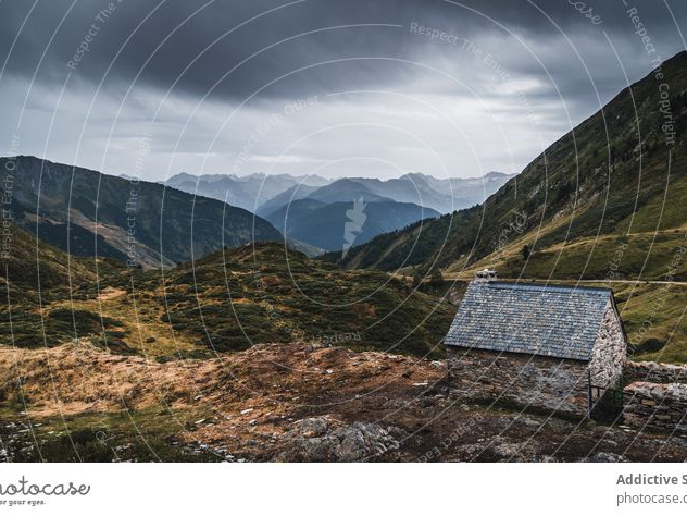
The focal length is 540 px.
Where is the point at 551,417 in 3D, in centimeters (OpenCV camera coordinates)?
(919, 703, 2362)

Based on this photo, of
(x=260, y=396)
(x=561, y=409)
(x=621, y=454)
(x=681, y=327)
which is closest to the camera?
(x=621, y=454)

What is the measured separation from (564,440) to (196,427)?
15.6 metres

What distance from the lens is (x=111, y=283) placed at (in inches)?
3150

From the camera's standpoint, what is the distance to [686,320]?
53316 mm

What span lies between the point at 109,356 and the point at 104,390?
6.40 metres

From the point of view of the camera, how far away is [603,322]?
84.4 ft

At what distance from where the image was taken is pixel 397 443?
20855mm

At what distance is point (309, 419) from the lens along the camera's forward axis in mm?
22420

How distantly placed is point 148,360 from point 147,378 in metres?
4.93

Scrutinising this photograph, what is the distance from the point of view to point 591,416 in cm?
2380

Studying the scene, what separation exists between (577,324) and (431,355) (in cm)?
2990

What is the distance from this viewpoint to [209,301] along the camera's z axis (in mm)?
64930

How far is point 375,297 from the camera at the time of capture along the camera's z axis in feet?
227

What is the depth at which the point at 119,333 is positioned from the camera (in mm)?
47555

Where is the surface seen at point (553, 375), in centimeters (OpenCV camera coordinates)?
(970, 539, 2465)

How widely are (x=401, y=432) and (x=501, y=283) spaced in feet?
40.7

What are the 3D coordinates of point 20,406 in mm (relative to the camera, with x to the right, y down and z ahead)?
(-17230, 7913, 29039)

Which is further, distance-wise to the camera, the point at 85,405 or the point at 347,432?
the point at 85,405

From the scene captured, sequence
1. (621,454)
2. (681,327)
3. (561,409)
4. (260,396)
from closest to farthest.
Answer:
(621,454)
(561,409)
(260,396)
(681,327)

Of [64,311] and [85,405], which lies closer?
[85,405]

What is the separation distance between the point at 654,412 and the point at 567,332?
15.8 ft

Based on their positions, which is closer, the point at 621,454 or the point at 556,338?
the point at 621,454
